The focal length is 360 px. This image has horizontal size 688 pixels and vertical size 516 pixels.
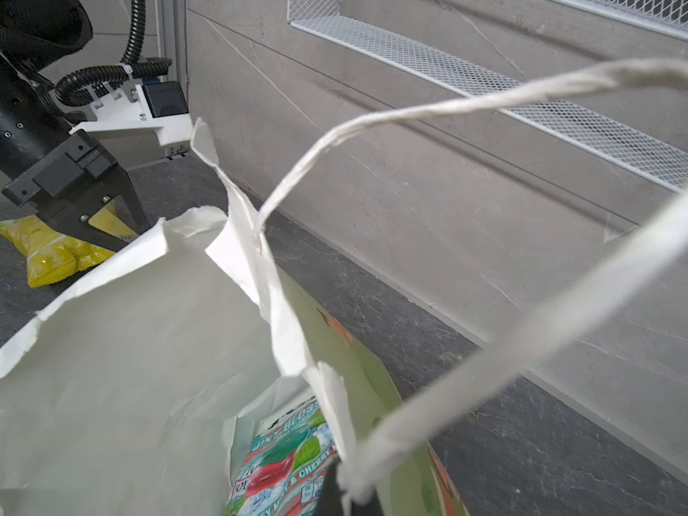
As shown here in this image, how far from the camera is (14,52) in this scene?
26.0cm

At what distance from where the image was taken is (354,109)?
533 millimetres

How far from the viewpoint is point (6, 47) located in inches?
9.98

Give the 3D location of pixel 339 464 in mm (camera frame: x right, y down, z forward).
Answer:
(-1, 46, 83)

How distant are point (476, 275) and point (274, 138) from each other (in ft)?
1.323

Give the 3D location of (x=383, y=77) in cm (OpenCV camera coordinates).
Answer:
(5.3, -22.7, 49.5)

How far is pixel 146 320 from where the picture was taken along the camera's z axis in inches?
7.45

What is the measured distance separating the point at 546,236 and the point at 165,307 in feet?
1.427

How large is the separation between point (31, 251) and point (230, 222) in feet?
1.314

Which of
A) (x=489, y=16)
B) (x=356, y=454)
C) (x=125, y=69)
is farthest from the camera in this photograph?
(x=489, y=16)

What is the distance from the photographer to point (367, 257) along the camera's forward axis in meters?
0.613

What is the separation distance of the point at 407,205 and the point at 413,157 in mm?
67

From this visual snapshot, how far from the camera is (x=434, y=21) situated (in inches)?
17.15

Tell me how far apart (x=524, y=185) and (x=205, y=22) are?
0.579 metres

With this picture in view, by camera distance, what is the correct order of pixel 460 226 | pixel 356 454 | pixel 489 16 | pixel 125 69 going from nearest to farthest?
pixel 356 454 < pixel 125 69 < pixel 489 16 < pixel 460 226

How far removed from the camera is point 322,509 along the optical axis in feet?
0.238

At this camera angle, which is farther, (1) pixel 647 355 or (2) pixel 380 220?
(2) pixel 380 220

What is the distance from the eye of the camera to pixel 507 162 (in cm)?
44.2

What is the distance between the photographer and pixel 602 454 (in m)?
0.419

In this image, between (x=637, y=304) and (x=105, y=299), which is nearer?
(x=105, y=299)

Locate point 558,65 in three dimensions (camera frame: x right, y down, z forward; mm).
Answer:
(225, -189, 381)

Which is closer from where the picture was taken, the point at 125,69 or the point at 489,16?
the point at 125,69

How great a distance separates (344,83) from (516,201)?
0.286 m
